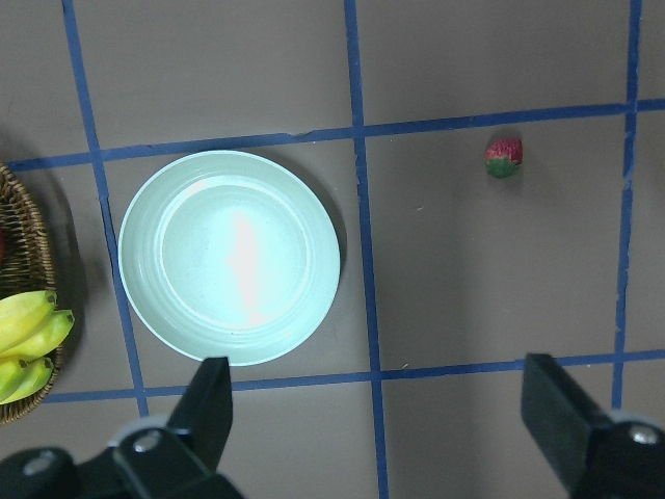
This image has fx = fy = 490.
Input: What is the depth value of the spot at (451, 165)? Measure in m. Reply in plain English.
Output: It's 0.436 m away.
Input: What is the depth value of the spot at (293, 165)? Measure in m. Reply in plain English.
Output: It's 0.437 m away.
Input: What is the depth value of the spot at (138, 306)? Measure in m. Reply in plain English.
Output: It's 0.444 m away.
